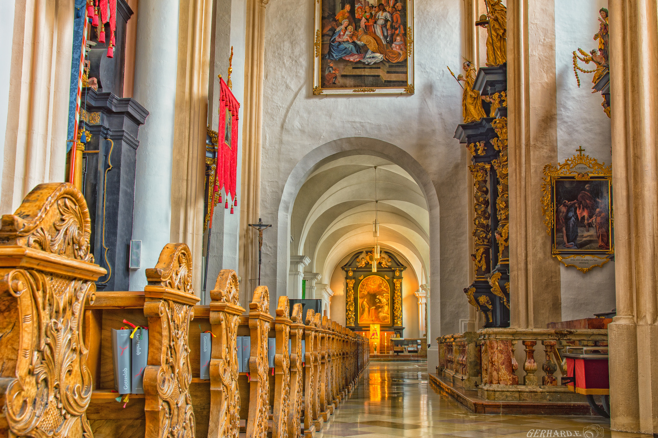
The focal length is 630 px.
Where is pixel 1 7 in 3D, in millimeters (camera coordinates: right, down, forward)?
(-2140, -1382, 4131)

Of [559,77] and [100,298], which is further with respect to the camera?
[559,77]

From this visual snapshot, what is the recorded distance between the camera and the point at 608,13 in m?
5.81

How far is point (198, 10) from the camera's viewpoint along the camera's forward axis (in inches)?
341

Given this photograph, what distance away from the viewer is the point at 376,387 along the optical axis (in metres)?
10.2

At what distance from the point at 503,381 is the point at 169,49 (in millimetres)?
5343

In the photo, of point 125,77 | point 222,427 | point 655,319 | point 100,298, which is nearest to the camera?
point 100,298

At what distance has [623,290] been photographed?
5030 millimetres

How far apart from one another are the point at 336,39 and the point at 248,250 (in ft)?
17.1

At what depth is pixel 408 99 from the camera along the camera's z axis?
14.0m

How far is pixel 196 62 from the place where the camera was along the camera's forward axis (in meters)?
8.48

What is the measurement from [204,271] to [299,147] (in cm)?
397

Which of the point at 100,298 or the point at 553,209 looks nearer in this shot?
the point at 100,298

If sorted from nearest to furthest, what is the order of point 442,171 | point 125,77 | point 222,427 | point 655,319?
point 222,427
point 655,319
point 125,77
point 442,171

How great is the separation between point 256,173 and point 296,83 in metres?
2.29

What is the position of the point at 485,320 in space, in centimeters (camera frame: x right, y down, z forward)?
(249, 162, 1010)

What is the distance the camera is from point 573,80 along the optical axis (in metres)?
8.40

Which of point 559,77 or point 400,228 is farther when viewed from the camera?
point 400,228

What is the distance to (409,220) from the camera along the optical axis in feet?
78.8

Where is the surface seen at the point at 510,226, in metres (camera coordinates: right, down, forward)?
(2.42, 0.10, 8.44)

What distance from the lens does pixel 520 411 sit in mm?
6270

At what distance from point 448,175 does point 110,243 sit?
341 inches

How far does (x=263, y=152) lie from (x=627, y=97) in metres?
9.75
